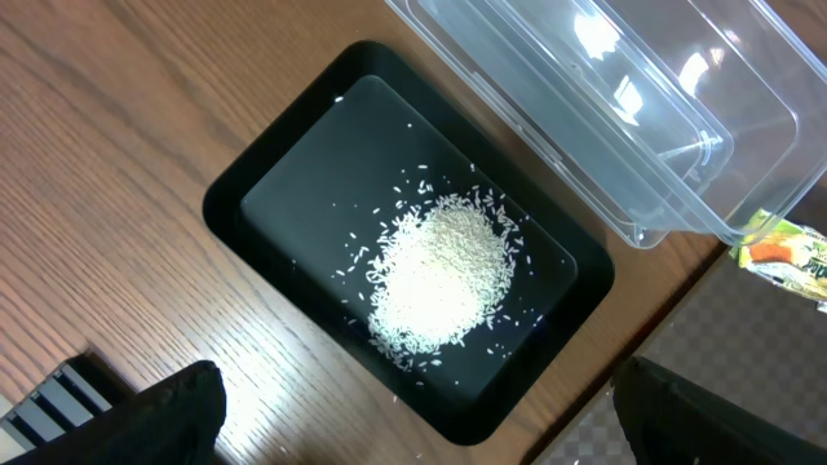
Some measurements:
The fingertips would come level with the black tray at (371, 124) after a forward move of 282 millimeters.
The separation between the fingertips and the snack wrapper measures 415 millimeters.
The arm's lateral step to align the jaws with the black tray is 37 millimeters to the left.
